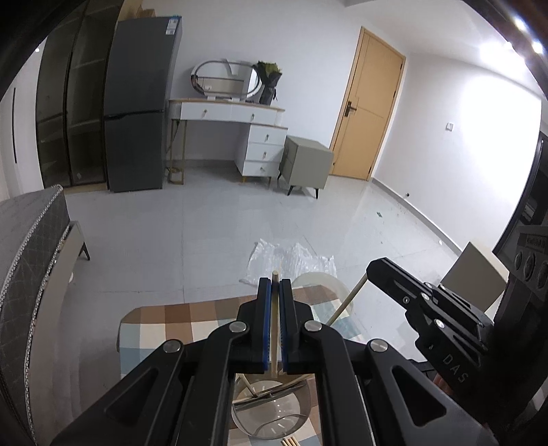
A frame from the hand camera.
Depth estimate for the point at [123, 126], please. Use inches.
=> 41.9
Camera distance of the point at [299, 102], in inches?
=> 75.5
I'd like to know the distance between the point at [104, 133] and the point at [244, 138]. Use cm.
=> 117.3
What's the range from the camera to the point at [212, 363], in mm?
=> 55
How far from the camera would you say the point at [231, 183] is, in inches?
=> 72.5
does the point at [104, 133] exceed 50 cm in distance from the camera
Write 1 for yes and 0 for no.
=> 1
